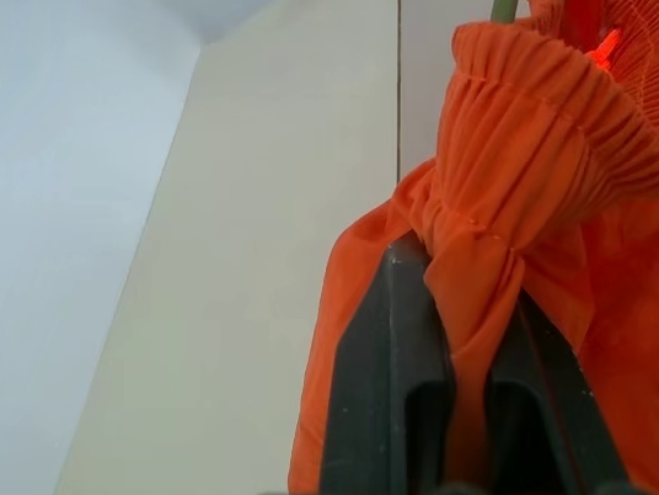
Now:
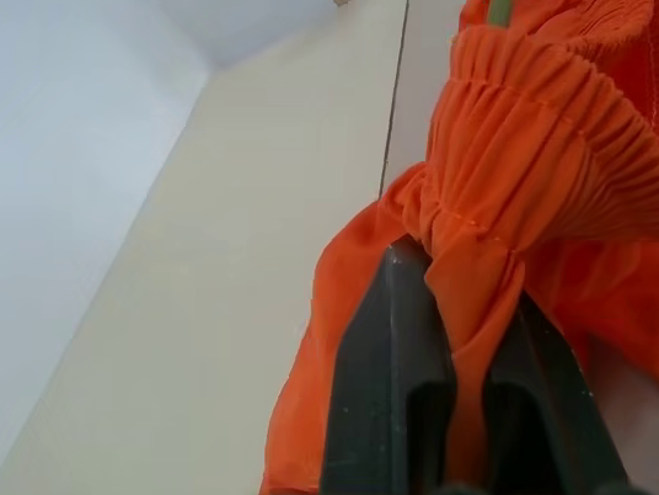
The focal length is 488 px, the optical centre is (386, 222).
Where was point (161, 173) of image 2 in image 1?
[168, 153]
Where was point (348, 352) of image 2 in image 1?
on the gripper
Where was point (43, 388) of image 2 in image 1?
[90, 373]
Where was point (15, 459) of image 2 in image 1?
[77, 439]
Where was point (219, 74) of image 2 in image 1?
[211, 45]
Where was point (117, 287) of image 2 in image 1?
[144, 271]
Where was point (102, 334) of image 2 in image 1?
[137, 318]
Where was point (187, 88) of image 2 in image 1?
[181, 63]
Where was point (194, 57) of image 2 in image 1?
[184, 30]
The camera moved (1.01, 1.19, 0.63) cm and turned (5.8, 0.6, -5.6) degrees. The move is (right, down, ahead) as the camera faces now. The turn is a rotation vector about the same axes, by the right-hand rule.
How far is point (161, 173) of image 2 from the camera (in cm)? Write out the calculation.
Same point in image 1: (168, 153)
Lens distortion: small
Without the rotation = (168, 153) rotated by (-5.8, -0.6, 5.6) degrees = (170, 182)
Disparity in x = 170 - 161 = 9 px, too small to triangulate
Depth ≈ 69.7 cm
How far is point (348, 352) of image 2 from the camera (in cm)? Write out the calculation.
Same point in image 1: it moves with the camera, so can't triangulate
Depth ≈ 6.3 cm
